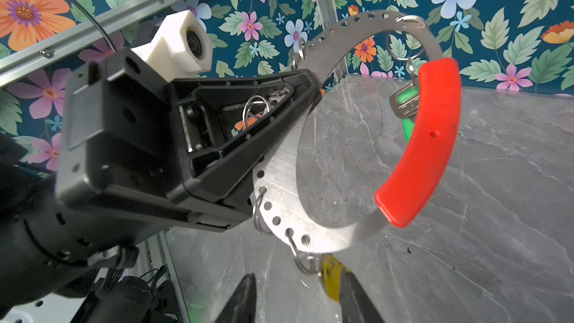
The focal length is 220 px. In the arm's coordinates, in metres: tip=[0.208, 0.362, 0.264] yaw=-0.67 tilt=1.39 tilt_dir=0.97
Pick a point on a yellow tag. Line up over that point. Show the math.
Yellow tag: pixel (331, 265)
Going straight down, the gripper lands: below the image
Offset right in the image ≈ 0.016 m
Offset up in the image ≈ 0.005 m
Image right, in the arm's axes = (cos(yaw), sin(yaw)) = (cos(-0.67), sin(-0.67)) = (0.784, -0.621)
Image up, in the arm's axes = (-sin(yaw), cos(yaw)) = (0.621, 0.784)
Move = offset right × image right + offset up × image up = 0.016 × (0.784, -0.621) + 0.005 × (0.621, 0.784) = (0.016, -0.006) m
New position = tip + move = (0.208, 0.362) + (0.016, -0.006) = (0.224, 0.356) m
Length of the move = √(0.016² + (-0.006)²) = 0.017 m
Lined up before the move (within 0.02 m)? 0.017 < 0.02, so yes
